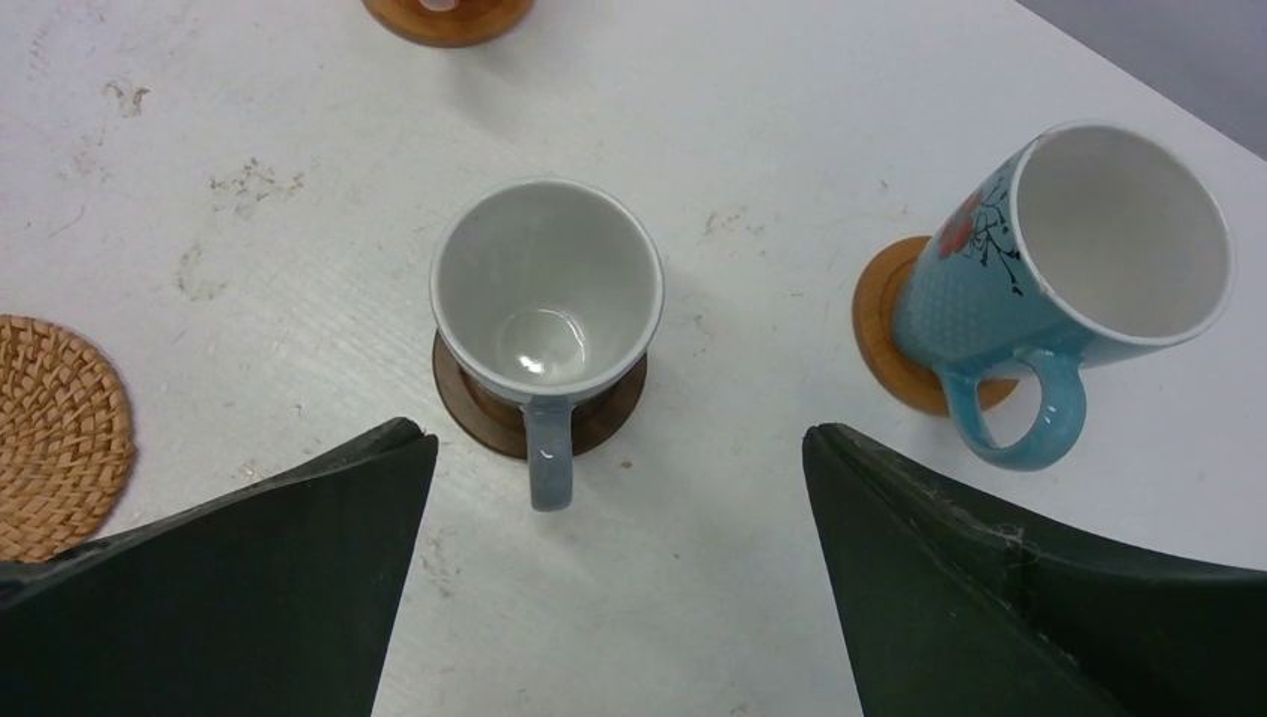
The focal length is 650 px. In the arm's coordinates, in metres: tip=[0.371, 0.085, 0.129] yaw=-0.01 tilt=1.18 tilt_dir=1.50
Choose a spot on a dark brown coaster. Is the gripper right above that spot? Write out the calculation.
Dark brown coaster: pixel (909, 380)
Spot straight below the gripper: (574, 491)
Gap right in the image ≈ 0.153 m
Gap up in the image ≈ 0.054 m
Image right, in the arm's axes = (cos(yaw), sin(yaw)) = (cos(-0.01), sin(-0.01)) = (1.000, -0.010)
Image up, in the arm's axes = (-sin(yaw), cos(yaw)) = (0.010, 1.000)
Move = gap right × image right + gap up × image up = 0.153 × (1.000, -0.010) + 0.054 × (0.010, 1.000) = (0.154, 0.052) m
New position = tip + move = (0.371, 0.085) + (0.154, 0.052) = (0.525, 0.137) m
Distance to move = √(0.154² + 0.052²) = 0.163 m
Lined up (within 0.02 m)? 0.163 ≥ 0.02, so no
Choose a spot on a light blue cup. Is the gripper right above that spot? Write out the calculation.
Light blue cup: pixel (1070, 277)
Spot straight below the gripper: (574, 491)
Gap right in the image ≈ 0.186 m
Gap up in the image ≈ 0.079 m
Image right, in the arm's axes = (cos(yaw), sin(yaw)) = (cos(-0.01), sin(-0.01)) = (1.000, -0.010)
Image up, in the arm's axes = (-sin(yaw), cos(yaw)) = (0.010, 1.000)
Move = gap right × image right + gap up × image up = 0.186 × (1.000, -0.010) + 0.079 × (0.010, 1.000) = (0.187, 0.077) m
New position = tip + move = (0.371, 0.085) + (0.187, 0.077) = (0.558, 0.162) m
Distance to move = √(0.187² + 0.077²) = 0.202 m
Lined up (within 0.02 m)? 0.202 ≥ 0.02, so no
